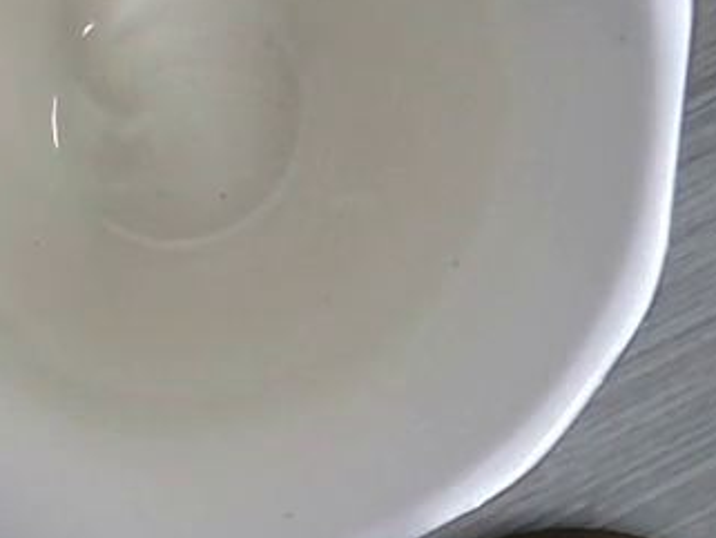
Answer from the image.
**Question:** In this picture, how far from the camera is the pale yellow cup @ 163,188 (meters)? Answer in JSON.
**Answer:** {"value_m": 0.153}

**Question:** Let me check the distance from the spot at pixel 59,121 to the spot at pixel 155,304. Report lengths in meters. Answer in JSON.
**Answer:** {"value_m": 0.043}

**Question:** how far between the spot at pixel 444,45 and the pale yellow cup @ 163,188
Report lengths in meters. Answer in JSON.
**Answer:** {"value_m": 0.065}

